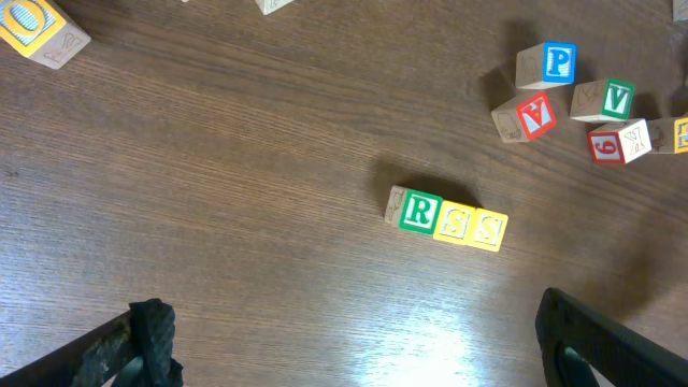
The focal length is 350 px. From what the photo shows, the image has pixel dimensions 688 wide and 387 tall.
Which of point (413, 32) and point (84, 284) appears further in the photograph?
point (413, 32)

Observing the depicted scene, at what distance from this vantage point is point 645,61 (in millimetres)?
334

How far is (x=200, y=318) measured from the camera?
0.859 feet

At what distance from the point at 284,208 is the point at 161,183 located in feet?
0.288

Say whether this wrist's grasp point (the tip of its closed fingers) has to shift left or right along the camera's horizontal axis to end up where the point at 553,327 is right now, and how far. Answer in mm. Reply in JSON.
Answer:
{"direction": "right", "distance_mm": 49}

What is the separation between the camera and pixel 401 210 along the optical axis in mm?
260

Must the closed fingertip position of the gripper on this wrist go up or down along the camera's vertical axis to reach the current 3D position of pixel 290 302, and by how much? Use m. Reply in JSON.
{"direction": "down", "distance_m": 0.052}

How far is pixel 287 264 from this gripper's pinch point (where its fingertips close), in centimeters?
18.4

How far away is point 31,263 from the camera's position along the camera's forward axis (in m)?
0.232

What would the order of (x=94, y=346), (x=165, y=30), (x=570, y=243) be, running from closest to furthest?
(x=94, y=346) → (x=165, y=30) → (x=570, y=243)

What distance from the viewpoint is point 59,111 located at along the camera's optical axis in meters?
0.225

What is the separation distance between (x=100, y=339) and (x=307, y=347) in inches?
9.33

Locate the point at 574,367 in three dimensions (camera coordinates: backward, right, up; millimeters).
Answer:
(-77, 52, -39)

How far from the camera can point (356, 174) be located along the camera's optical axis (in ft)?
0.912

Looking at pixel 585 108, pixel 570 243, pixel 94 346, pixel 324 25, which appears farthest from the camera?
pixel 570 243

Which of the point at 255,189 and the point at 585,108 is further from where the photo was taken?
the point at 585,108

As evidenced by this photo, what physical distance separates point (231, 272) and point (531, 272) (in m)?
0.272

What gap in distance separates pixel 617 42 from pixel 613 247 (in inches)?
7.84

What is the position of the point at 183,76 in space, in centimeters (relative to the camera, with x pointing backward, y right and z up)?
(-24.0, -11.1, 8.1)

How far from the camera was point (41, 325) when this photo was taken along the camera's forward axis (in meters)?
0.237

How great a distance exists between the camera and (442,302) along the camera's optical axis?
0.310 m

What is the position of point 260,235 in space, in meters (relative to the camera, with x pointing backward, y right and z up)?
(-0.265, -0.063, -0.032)

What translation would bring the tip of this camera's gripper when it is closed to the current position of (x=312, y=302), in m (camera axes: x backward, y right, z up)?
(-0.186, -0.025, -0.053)

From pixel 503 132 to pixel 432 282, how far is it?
0.468 feet

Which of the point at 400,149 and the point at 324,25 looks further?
the point at 400,149

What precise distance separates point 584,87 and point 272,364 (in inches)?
14.15

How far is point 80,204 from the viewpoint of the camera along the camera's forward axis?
9.22 inches
